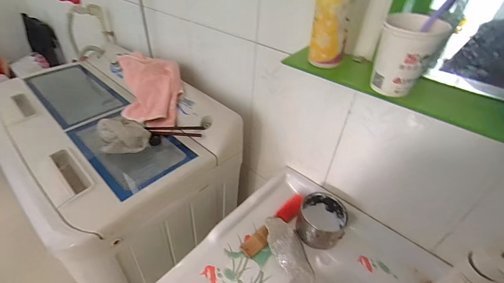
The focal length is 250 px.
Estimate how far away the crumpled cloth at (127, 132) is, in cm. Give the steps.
Edge pixels: (98, 134), (151, 134)
Physical span ≈ 12.1 cm
Span in pixels = 151 - 98 = 53 px
Depth = focal length × physical span / span in pixels = 250 × 12.1 / 53 = 57.1 cm
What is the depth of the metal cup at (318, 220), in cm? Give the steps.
Edge pixels: (320, 191), (320, 249)
Physical span ≈ 13.0 cm
Span in pixels = 249 - 191 = 58 px
Depth = focal length × physical span / span in pixels = 250 × 13.0 / 58 = 56.0 cm
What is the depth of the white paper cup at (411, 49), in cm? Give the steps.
Edge pixels: (421, 14), (397, 97)
Physical span ≈ 11.5 cm
Span in pixels = √((421 - 397)² + (97 - 14)²) = 86 px
Depth = focal length × physical span / span in pixels = 250 × 11.5 / 86 = 33.4 cm
